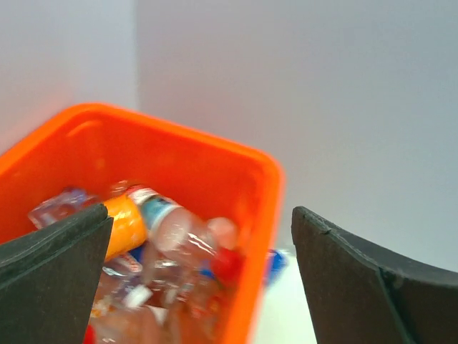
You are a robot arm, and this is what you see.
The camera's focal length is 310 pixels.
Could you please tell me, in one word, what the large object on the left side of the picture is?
Bin
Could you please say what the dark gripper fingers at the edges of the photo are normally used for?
They are normally used for grasping and holding objects.
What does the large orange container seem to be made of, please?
It seems to be made of plastic.
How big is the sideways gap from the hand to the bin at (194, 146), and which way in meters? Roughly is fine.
0.02m left.
